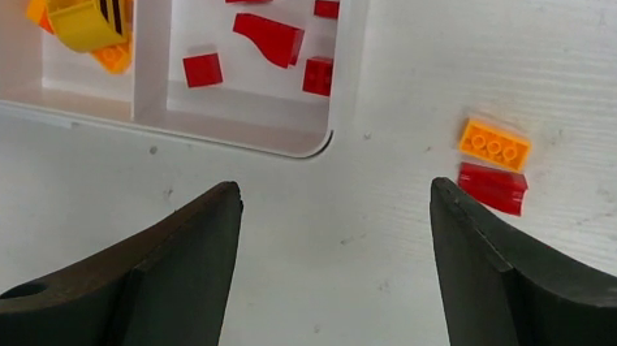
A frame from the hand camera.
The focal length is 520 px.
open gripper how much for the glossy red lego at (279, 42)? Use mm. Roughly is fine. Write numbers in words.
seventeen millimetres
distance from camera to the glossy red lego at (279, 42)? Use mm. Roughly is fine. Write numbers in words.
two hundred forty-nine millimetres
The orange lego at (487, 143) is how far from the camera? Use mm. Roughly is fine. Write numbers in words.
two hundred fifty-one millimetres
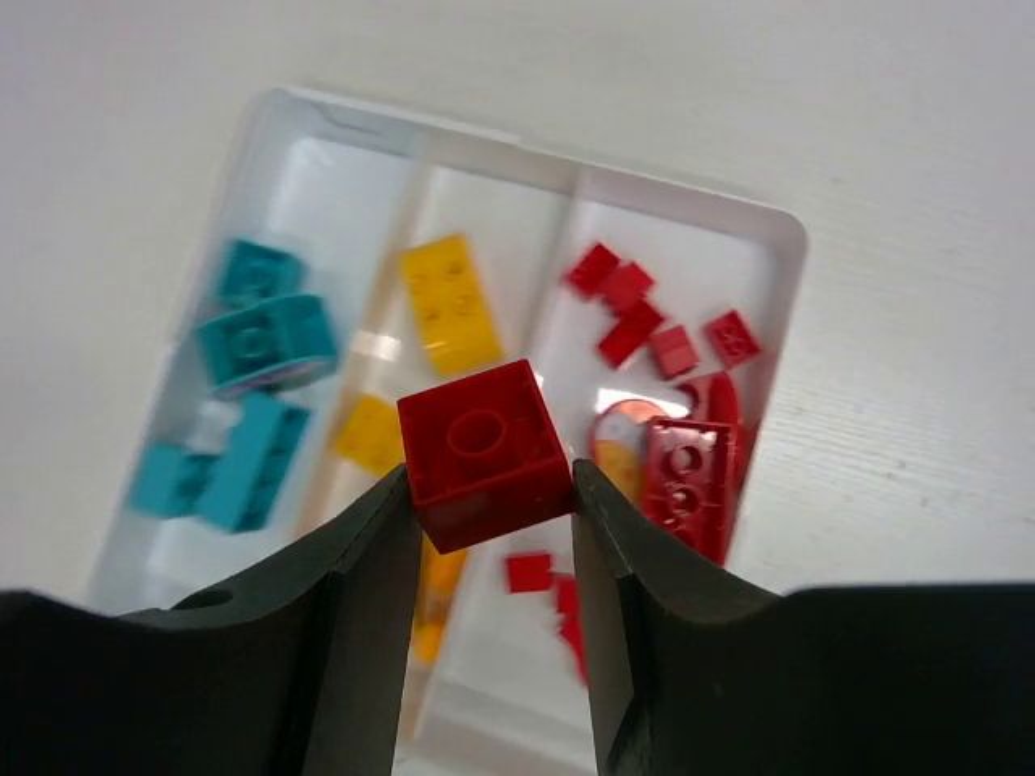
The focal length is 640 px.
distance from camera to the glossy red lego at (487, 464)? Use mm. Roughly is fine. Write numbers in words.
one hundred thirty-two millimetres
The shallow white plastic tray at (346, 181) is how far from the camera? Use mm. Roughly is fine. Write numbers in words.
three hundred twenty-nine millimetres
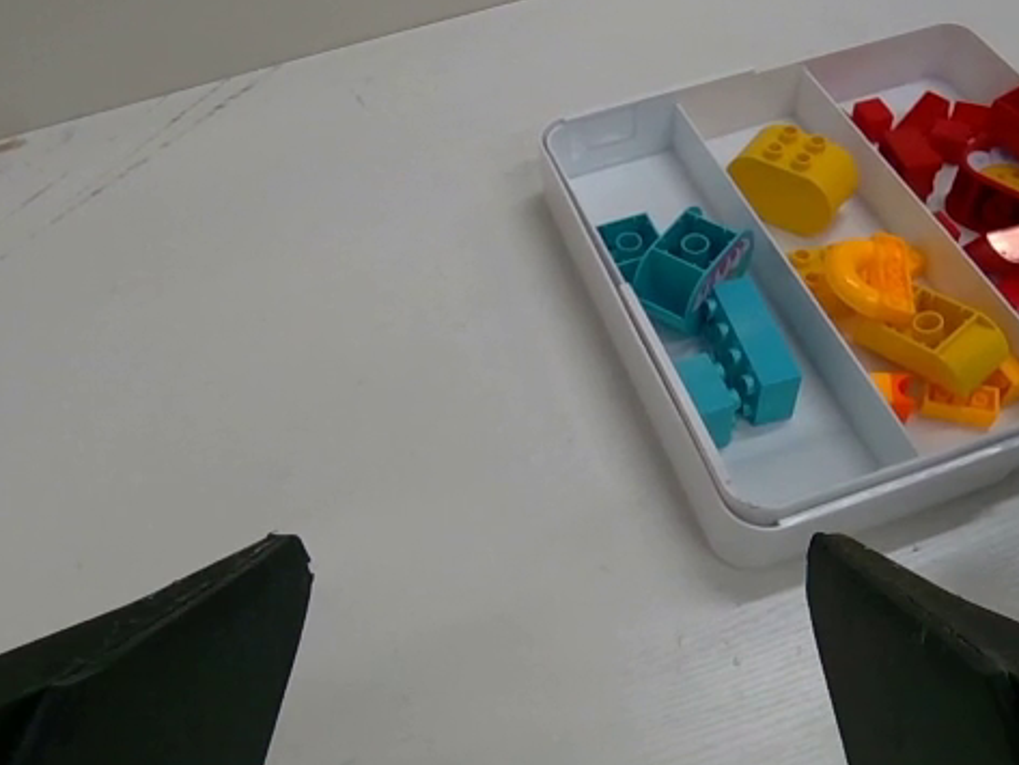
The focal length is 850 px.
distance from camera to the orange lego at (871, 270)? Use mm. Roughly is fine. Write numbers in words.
three hundred ninety-four millimetres
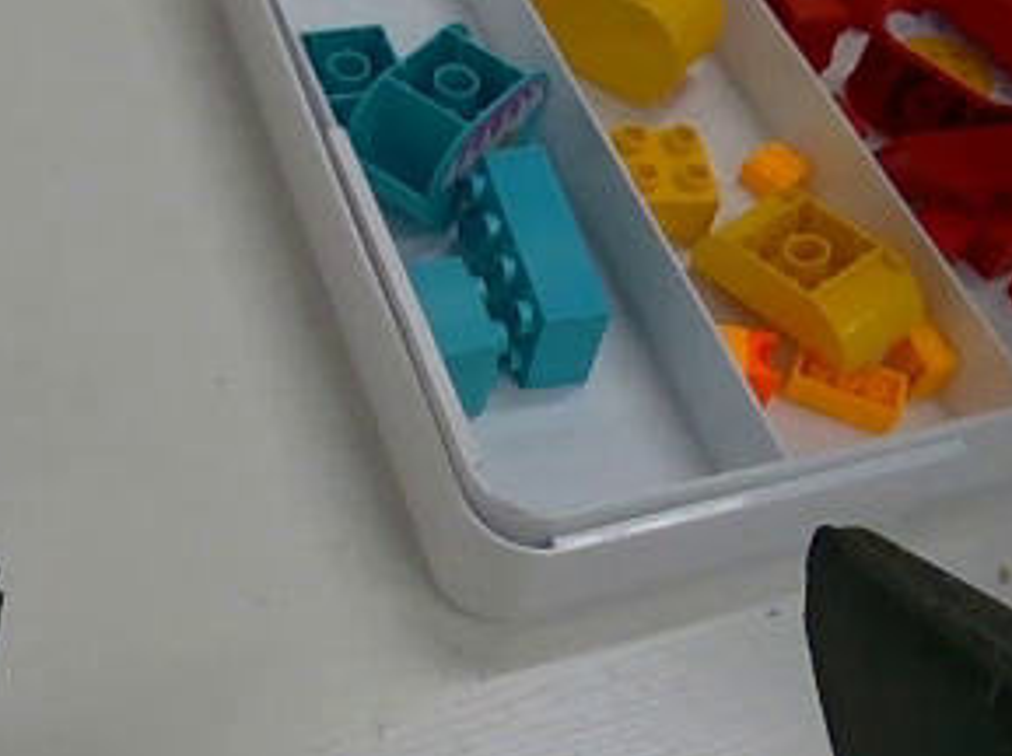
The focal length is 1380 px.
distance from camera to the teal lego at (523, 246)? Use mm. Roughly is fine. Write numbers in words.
three hundred seventy-one millimetres
